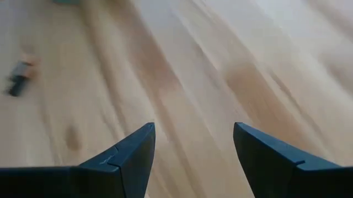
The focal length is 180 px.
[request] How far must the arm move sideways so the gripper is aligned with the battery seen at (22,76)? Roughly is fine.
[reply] left by 24cm
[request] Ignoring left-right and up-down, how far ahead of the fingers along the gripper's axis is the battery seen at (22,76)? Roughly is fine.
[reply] 15cm
